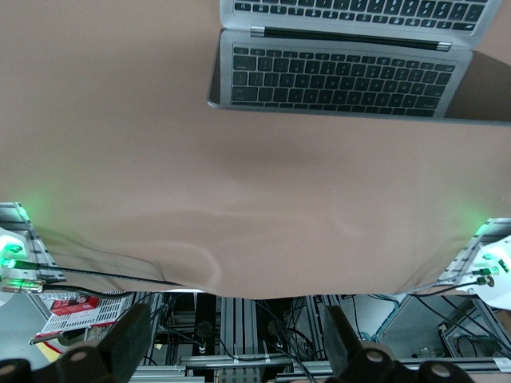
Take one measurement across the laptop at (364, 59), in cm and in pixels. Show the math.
Real span ≈ 30.9 cm
Edge pixels: (215, 59), (471, 59)
Span in pixels = 471 - 215 = 256 px
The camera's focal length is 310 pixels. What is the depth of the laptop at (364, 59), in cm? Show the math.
Distance = focal length * real span / span in pixels = 310 * 30.9 / 256 = 37.4 cm
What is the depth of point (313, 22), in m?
0.34
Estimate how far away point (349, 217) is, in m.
0.55
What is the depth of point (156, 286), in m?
0.64
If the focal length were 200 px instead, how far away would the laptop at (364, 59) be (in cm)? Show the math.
Distance = focal length * real span / span in pixels = 200 * 30.9 / 256 = 24.1 cm
